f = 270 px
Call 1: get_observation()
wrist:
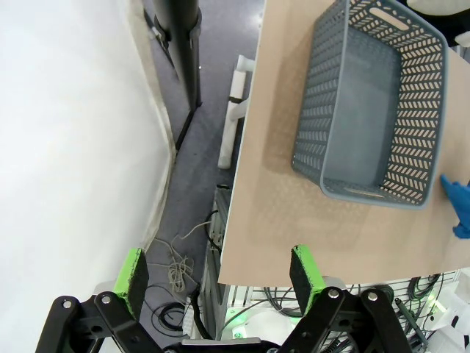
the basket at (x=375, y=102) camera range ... 433 mm
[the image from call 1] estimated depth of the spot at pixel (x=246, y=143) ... 416 mm
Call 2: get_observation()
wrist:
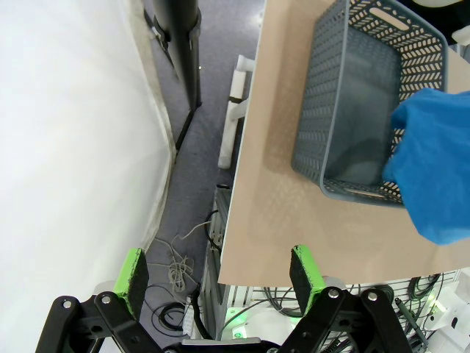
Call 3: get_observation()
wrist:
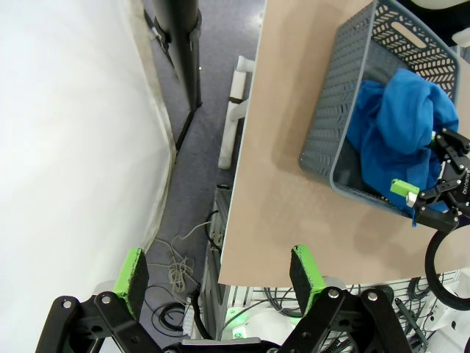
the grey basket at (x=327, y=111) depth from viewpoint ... 366 mm
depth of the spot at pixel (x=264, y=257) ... 461 mm
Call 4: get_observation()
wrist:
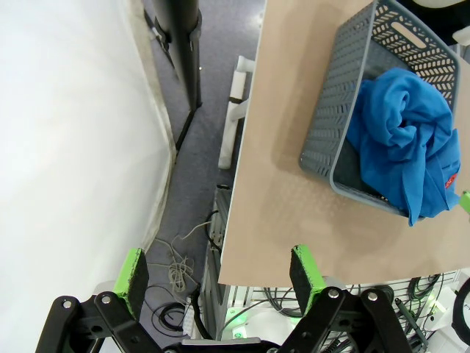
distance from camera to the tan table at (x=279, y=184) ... 439 mm
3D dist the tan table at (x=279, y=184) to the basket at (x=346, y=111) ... 175 mm
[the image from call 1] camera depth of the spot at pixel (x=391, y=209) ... 489 mm
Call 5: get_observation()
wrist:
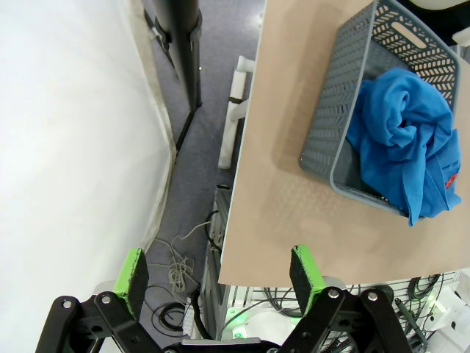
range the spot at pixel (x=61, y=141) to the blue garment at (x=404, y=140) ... 524 mm
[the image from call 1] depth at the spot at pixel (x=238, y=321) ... 628 mm
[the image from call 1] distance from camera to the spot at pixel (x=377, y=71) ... 422 mm
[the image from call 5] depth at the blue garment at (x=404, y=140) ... 339 mm
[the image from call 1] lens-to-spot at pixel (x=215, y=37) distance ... 1186 mm
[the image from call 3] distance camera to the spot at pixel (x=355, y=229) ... 482 mm
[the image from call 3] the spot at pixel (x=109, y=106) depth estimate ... 562 mm
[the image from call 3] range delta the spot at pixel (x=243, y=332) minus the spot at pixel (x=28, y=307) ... 367 mm
